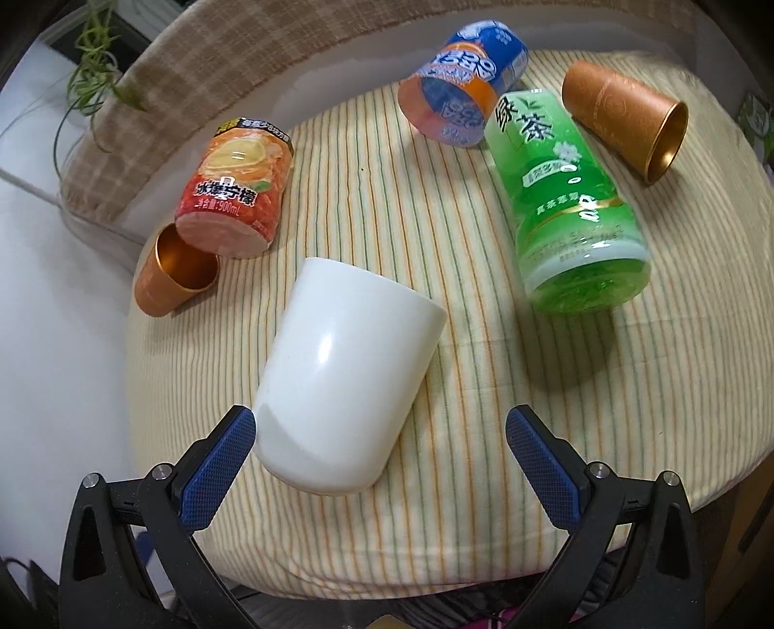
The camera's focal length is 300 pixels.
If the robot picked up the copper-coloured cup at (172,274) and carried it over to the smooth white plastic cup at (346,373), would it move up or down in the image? Down.
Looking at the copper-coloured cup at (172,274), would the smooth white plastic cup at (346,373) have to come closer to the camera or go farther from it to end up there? Farther.
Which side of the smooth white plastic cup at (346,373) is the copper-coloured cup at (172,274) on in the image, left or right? Left.
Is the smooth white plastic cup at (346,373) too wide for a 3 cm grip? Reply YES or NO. YES.
